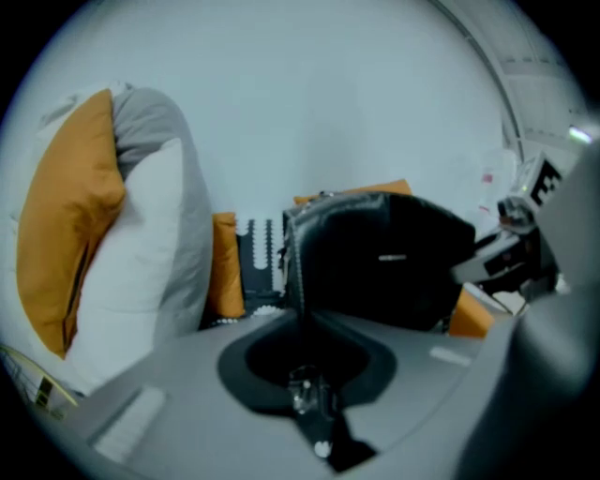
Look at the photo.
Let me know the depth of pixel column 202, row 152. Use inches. About 15.0 inches
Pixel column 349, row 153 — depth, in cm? About 47.5 centimetres
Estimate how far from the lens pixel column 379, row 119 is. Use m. About 0.430 metres
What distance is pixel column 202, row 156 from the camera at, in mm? About 387 millimetres
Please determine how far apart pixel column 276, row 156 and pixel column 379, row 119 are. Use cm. About 45.2 centimetres
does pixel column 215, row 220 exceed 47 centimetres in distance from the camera Nope
